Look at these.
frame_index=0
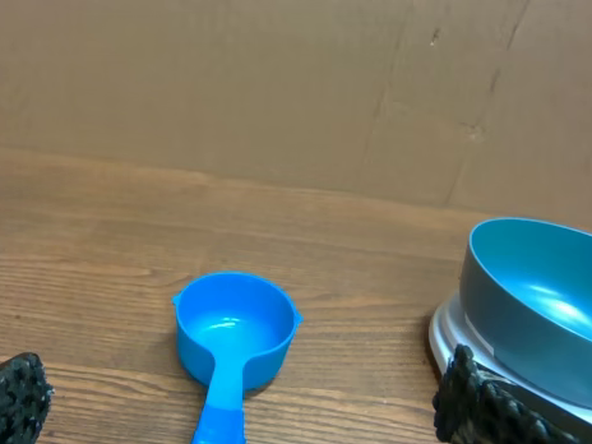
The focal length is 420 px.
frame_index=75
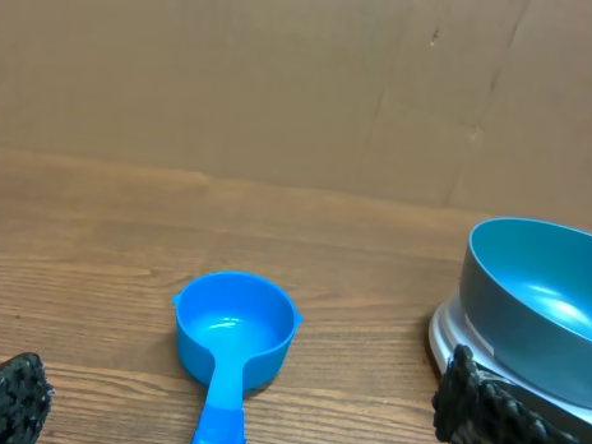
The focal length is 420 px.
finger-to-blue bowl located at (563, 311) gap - 384mm
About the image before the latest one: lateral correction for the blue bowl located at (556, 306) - right
